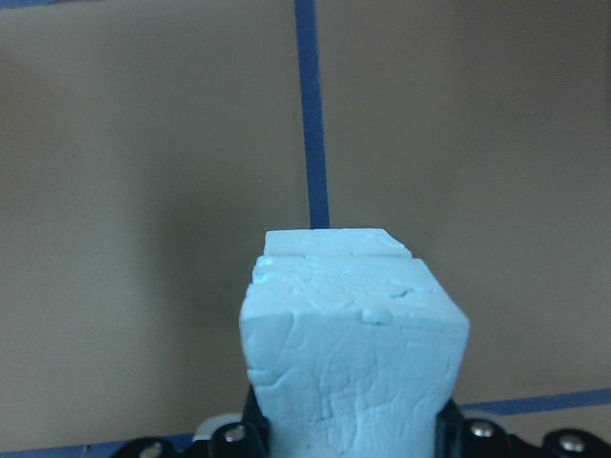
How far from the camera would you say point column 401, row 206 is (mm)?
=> 224
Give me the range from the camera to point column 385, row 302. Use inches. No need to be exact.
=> 5
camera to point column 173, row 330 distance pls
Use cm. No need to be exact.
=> 23
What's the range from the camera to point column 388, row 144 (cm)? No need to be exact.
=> 22
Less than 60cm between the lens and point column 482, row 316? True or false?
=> True
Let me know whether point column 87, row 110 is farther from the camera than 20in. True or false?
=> False
